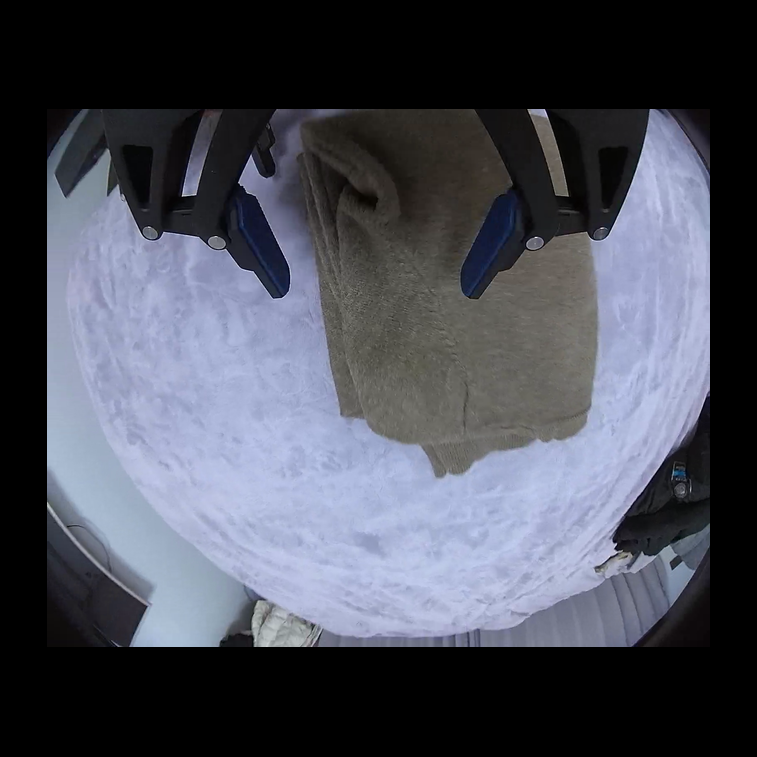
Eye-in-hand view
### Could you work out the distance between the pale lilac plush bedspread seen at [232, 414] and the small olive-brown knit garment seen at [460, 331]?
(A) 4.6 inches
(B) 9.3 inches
(B) 9.3 inches

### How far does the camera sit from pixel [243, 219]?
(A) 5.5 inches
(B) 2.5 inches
(B) 2.5 inches

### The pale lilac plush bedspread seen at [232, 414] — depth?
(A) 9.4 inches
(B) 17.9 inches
(A) 9.4 inches

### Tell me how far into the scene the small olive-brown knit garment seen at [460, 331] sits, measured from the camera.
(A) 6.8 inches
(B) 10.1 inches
(A) 6.8 inches

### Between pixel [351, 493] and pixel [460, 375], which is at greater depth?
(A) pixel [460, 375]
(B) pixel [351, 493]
(B) pixel [351, 493]

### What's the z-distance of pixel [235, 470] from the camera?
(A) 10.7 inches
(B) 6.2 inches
(A) 10.7 inches

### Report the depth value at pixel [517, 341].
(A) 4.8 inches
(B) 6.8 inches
(B) 6.8 inches

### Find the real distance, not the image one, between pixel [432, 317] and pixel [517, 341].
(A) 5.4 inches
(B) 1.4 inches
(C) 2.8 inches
(C) 2.8 inches

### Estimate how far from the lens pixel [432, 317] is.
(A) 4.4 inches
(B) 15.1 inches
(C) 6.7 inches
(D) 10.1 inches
(C) 6.7 inches

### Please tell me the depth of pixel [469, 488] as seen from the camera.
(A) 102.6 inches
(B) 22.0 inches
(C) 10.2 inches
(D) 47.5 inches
(C) 10.2 inches

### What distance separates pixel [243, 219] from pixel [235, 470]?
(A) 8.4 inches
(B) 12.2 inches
(B) 12.2 inches

